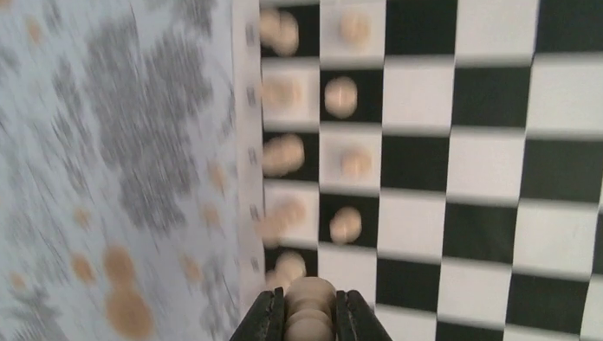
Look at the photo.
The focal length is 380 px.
Quick one: depth of point <589, 67>?
(A) 61 cm
(B) 33 cm
(C) 111 cm
(D) 18 cm
-> D
Point <586, 189> from point <40, 35>, distance?
(A) 37 cm
(B) 17 cm
(C) 82 cm
-> A
Let me know the depth of point <586, 189>.
(A) 4 cm
(B) 19 cm
(C) 9 cm
-> B
